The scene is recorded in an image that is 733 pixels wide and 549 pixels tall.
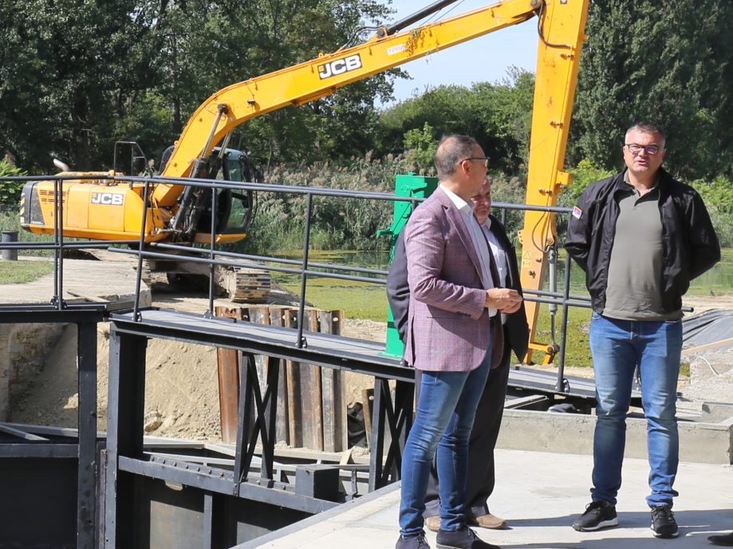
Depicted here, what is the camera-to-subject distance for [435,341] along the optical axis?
6.47 metres

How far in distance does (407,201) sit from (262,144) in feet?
152

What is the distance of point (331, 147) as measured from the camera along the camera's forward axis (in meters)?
57.0

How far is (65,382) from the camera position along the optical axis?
667 inches

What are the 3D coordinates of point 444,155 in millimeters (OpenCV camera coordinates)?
(340, -534, 6663)

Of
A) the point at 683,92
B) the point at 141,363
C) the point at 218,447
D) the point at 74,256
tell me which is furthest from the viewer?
the point at 683,92

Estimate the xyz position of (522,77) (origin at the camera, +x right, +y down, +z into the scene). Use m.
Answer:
(7.46, -9.59, 72.73)

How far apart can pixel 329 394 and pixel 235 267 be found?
239 inches

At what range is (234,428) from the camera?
49.2 feet

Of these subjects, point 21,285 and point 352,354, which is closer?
point 352,354

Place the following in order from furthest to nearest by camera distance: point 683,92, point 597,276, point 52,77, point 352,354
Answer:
point 683,92 → point 52,77 → point 352,354 → point 597,276

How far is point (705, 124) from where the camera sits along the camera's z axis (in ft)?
164

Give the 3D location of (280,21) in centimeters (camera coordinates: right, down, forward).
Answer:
(-357, -1042, 6022)

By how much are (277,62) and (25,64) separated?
17252 mm

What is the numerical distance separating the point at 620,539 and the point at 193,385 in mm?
9873

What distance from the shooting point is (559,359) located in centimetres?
1046

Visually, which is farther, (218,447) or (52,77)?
(52,77)

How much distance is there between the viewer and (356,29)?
212ft

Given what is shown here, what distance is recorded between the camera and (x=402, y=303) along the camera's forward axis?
25.4 ft

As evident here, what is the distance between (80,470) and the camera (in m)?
11.9

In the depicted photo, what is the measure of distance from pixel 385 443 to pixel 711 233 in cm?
447

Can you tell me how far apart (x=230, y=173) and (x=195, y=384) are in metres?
2.93

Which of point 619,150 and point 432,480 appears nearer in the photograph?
point 432,480
